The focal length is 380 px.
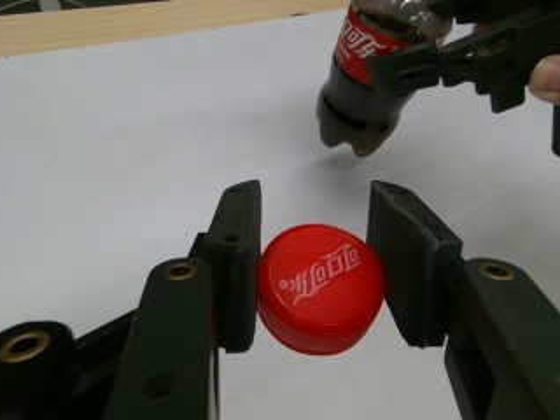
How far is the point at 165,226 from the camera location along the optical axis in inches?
10.65

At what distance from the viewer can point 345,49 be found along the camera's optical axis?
23.2 centimetres

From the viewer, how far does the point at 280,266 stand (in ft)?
0.304

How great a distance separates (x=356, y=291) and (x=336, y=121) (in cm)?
18.9

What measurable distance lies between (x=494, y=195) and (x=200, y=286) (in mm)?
365

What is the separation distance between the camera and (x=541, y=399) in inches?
1.85

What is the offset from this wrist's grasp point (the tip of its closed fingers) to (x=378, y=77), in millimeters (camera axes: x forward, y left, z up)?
(103, -45, 83)

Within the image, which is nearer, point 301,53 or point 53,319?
point 53,319

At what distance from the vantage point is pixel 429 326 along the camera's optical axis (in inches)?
3.24

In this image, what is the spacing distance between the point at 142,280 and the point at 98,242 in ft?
0.134

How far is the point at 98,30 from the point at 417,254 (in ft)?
1.337

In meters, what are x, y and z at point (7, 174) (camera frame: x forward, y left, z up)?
(0.268, 0.190, 0.025)

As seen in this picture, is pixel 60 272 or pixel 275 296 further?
pixel 60 272

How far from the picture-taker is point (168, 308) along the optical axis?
6.4 centimetres

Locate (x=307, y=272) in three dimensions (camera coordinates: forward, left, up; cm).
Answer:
(9.2, -0.7, -1.5)

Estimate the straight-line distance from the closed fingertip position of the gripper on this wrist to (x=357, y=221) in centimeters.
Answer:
20.1

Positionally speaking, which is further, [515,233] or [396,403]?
[515,233]

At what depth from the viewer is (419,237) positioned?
83 mm

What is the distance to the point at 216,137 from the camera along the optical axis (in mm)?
325

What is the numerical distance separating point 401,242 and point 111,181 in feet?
0.807

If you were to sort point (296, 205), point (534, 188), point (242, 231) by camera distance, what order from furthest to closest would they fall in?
point (534, 188), point (296, 205), point (242, 231)

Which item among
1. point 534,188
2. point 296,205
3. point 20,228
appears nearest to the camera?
point 20,228

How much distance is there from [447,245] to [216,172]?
246 millimetres

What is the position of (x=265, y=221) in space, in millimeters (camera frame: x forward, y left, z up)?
(290, 11, -9)

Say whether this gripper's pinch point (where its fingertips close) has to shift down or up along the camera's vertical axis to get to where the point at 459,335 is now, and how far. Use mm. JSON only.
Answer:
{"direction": "down", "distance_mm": 18}

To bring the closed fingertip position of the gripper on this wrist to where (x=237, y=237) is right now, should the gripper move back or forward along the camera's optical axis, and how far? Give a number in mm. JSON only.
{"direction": "back", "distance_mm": 29}

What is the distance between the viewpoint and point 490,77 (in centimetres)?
18.3
